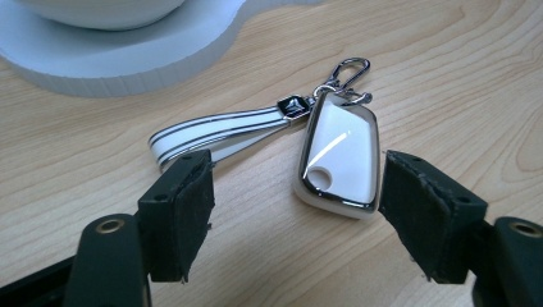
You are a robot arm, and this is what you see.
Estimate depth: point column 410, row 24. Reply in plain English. Roughly 227 mm.
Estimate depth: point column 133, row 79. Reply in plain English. Roughly 163 mm.
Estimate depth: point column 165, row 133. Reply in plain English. Roughly 131 mm.
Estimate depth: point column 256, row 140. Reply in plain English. Roughly 153 mm.
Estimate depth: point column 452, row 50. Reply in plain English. Roughly 213 mm.
